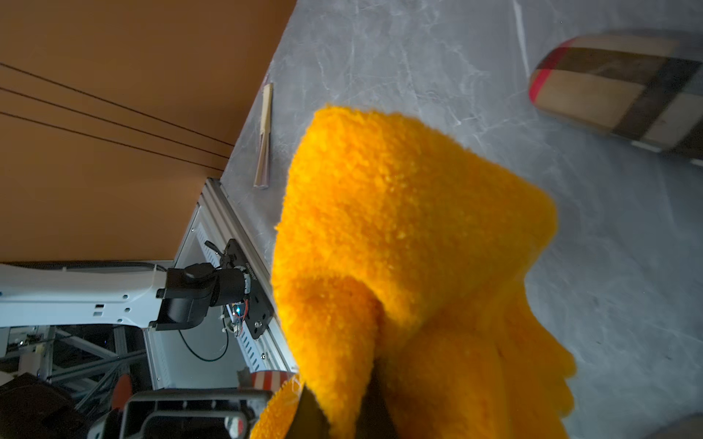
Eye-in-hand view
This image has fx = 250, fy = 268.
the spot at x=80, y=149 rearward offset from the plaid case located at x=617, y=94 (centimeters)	29
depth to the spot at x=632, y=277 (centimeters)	19
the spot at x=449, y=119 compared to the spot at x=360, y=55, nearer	spot at x=449, y=119
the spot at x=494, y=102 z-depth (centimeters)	26
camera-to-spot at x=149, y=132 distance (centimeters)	52
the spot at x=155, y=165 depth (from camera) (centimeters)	57
